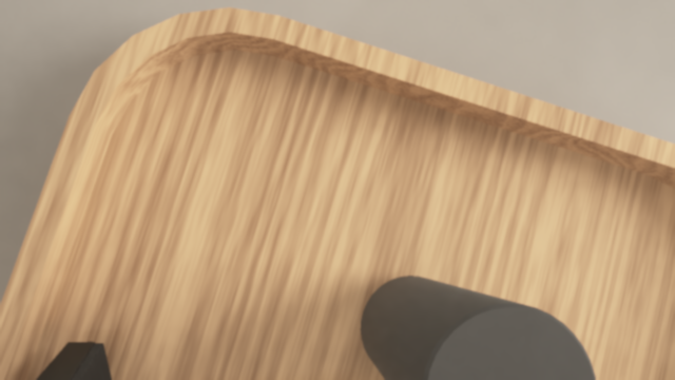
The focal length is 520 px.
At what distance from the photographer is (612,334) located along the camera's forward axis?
0.16m

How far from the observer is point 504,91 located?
0.15m

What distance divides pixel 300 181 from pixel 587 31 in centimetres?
10.7

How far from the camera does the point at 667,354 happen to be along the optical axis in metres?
0.16

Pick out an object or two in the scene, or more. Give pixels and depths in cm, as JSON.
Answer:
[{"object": "cylinder", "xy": [465, 336], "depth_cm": 8.4}]

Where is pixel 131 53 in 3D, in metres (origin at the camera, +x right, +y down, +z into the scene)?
(-0.055, -0.037, 0.138)

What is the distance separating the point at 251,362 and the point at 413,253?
5.6 centimetres

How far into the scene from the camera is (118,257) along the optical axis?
14.6 cm

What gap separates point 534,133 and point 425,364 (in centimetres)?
9.7

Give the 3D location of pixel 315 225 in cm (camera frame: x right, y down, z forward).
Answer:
(-0.6, 1.0, 15.2)

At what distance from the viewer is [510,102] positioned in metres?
0.15

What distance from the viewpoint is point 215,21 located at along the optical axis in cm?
14.1

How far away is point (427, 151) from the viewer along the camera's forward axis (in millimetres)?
158

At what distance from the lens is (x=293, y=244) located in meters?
0.15

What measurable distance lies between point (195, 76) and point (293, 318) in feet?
0.25

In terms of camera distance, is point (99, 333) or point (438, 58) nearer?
point (99, 333)
